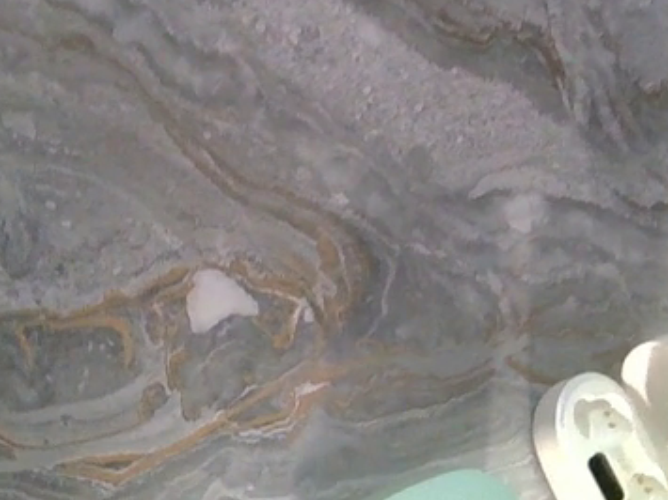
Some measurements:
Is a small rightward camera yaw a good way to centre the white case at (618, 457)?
yes

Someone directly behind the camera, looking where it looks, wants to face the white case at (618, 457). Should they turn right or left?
right

